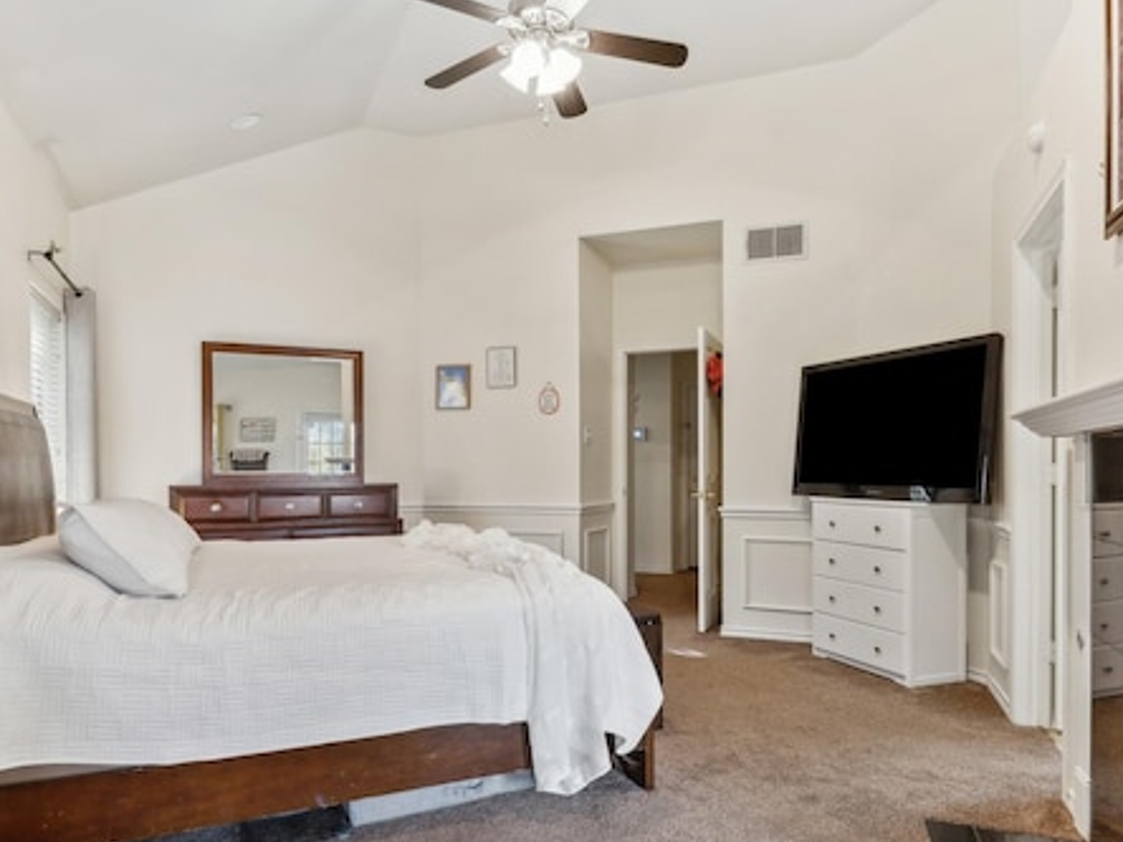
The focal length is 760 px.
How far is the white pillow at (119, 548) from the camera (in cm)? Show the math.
Edge pixels: (57, 522), (193, 557)
Actual span ≈ 37.6 cm
Apparent span = √((193 − 57)² + (557 − 522)²) = 140 px
Distance = focal length × actual span ÷ apparent span = 760 × 37.6 ÷ 140 = 204.1 cm
